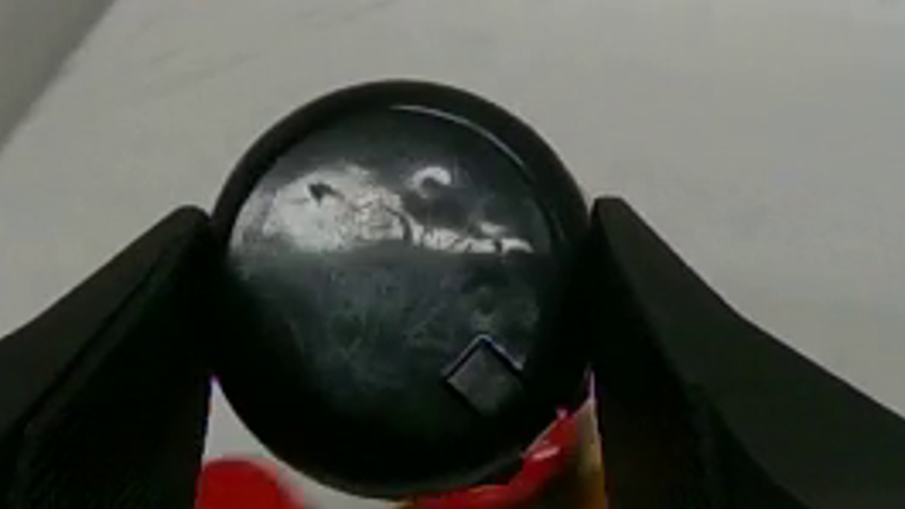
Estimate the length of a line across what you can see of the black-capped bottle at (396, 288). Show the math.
True size ≈ 4.2 cm
Edges: (396, 83), (396, 500)
Apparent size = 500 - 83 = 417 px
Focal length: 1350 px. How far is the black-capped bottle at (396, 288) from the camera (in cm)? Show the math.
Depth = focal length * true size / apparent size = 1350 * 4.2 / 417 = 13.6 cm
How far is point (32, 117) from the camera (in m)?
0.85
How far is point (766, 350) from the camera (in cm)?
10.0
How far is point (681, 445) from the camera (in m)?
0.09
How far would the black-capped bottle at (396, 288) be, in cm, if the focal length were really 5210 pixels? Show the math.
Depth = focal length * true size / apparent size = 5210 * 4.2 / 417 = 52.5 cm
